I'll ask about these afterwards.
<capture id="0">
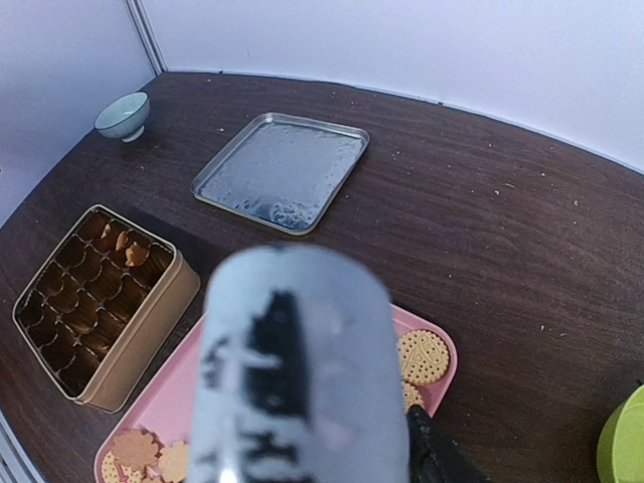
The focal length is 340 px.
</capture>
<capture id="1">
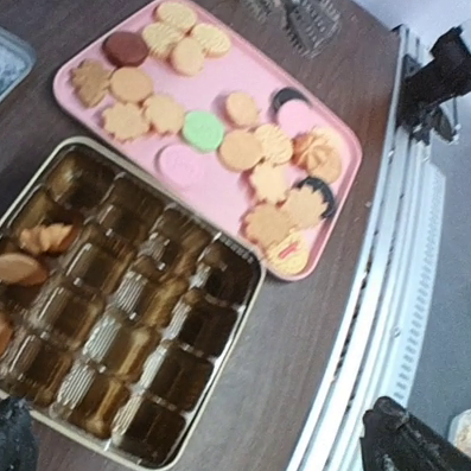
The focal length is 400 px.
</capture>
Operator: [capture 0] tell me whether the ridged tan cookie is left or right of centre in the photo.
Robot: right
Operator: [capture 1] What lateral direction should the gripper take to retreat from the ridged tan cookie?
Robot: right
